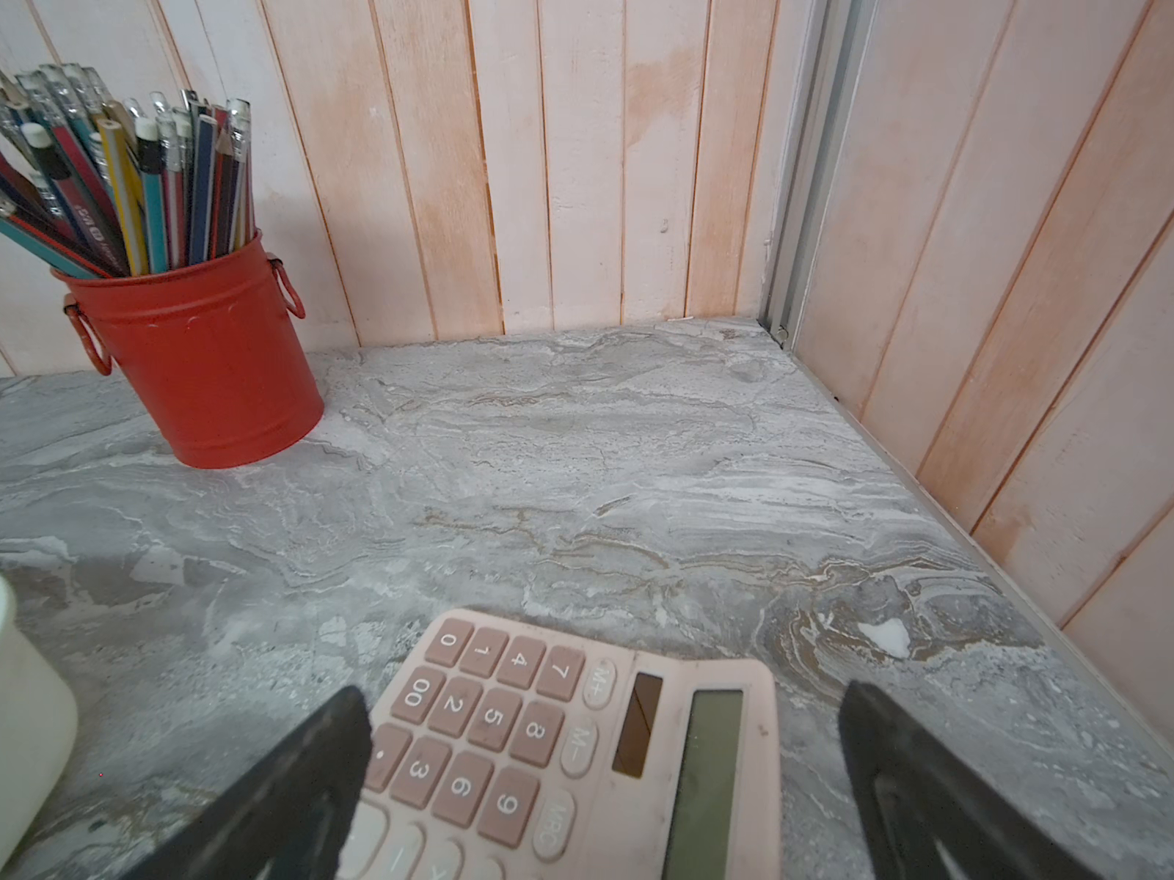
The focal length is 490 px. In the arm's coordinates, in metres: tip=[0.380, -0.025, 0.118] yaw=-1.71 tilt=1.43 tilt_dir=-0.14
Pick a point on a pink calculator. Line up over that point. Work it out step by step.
Pink calculator: at (584, 746)
Spot straight below the gripper: (619, 871)
Error right in the image ≈ -0.012 m
Error up in the image ≈ 0.033 m
Image right, in the arm's axes = (cos(yaw), sin(yaw)) = (cos(-1.71), sin(-1.71)) = (-0.139, -0.990)
Image up, in the arm's axes = (-sin(yaw), cos(yaw)) = (0.990, -0.139)
Move = error right * image right + error up * image up = -0.012 * (-0.139, -0.990) + 0.033 * (0.990, -0.139) = (0.034, 0.007) m
Target = tip + move = (0.380, -0.025) + (0.034, 0.007) = (0.414, -0.018) m
Distance to move = sqrt(0.034^2 + 0.007^2) = 0.035 m
Lined up before the move (within 0.02 m)? 0.035 >= 0.02, so no
